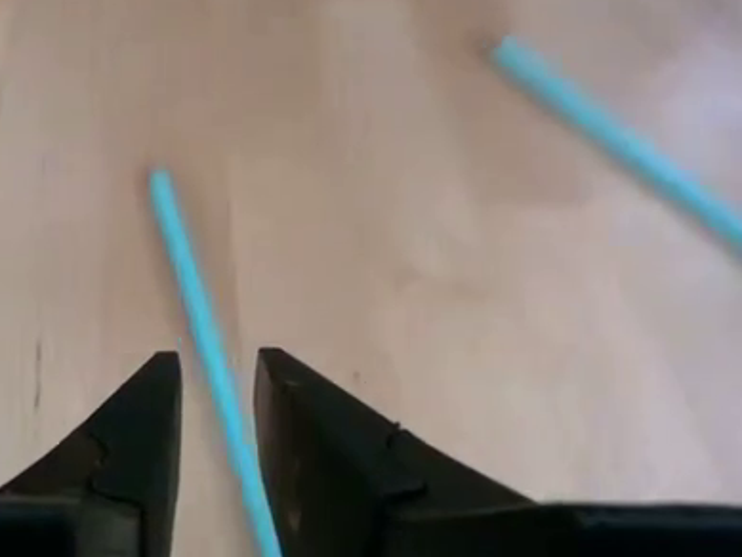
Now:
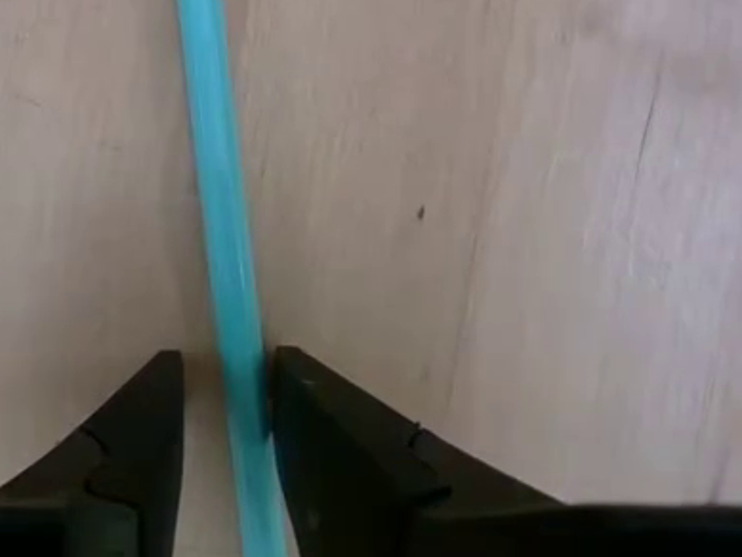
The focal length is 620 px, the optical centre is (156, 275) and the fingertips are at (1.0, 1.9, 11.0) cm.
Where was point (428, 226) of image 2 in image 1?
[361, 381]
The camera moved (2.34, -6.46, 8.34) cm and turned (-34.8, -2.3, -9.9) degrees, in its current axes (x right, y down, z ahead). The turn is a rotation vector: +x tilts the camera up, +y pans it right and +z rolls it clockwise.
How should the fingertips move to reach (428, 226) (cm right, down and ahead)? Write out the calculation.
Same point in image 1: (361, 381)
Lens distortion: small
Corrected for the turn = (361, 381) rotated by (34.8, 2.3, 9.9) degrees = (417, 27)
Shift in y = 27 - 226 = -199 px
Pixels from centre = 27 - 275 = -248 px
Depth = (focal length * move down - pixels from centre * move ahead) / shift = (620 * (-6.46) - (-248) * 8.34) / (-199) = (-4005.2 - (-2068.32)) / (-199) = -1936.88 / (-199) = 9.7 cm
Right of the camera = (x - centre x) * depth / focal length = (428 - 156) * 9.7 / 620 = 4.3 cm
Down from the camera = (y - centre y) * depth / focal length = (226 - 275) * 9.7 / 620 = -0.8 cm
From the fingertips = (right, down, depth) - fingertips = (4.3, -0.8, 9.7) - (1.0, 1.9, 11.0) = (3.3, -2.7, -1.3) cm
Between the fingers? no
